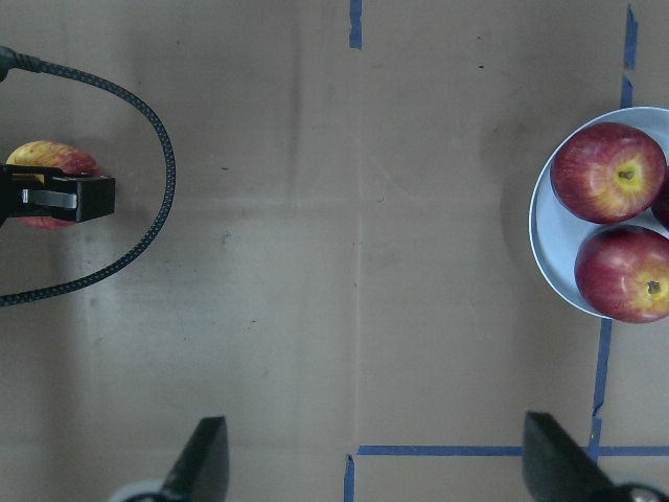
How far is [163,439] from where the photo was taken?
1.543ft

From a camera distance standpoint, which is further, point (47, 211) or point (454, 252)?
point (454, 252)

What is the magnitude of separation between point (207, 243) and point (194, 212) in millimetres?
29

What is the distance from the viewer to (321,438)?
0.470m

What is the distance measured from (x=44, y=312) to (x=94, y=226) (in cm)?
9.6

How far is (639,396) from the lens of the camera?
46.2 cm

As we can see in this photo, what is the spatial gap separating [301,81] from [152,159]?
14.9cm

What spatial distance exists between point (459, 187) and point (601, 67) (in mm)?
157

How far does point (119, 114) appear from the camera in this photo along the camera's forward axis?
0.424m

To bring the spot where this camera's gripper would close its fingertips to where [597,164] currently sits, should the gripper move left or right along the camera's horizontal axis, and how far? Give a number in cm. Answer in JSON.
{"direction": "right", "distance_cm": 18.3}

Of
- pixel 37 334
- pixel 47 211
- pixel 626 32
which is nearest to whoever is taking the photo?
pixel 47 211

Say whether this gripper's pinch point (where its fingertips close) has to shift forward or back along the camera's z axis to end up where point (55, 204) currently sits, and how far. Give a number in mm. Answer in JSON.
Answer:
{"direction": "forward", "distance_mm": 152}

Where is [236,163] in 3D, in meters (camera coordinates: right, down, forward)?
(-0.088, -0.079, 0.430)

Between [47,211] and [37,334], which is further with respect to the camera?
[37,334]

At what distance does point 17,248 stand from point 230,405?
24.4cm

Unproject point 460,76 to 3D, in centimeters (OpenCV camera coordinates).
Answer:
(10.7, -15.1, 41.8)

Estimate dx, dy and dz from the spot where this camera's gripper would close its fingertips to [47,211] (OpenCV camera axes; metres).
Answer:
(-0.208, -0.086, 0.169)

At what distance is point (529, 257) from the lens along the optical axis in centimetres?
44.2

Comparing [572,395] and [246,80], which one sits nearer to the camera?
[246,80]

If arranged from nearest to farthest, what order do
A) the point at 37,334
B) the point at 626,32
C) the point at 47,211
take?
the point at 47,211
the point at 626,32
the point at 37,334

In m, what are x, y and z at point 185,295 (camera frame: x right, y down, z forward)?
(-0.139, 0.040, 0.449)

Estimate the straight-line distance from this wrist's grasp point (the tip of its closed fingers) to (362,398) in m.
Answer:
0.314

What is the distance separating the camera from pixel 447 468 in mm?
474

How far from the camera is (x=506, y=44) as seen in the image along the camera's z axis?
1.357 feet

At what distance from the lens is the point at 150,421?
0.467 m

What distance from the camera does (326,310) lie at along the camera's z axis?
450mm

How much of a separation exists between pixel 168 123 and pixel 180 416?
27.4cm
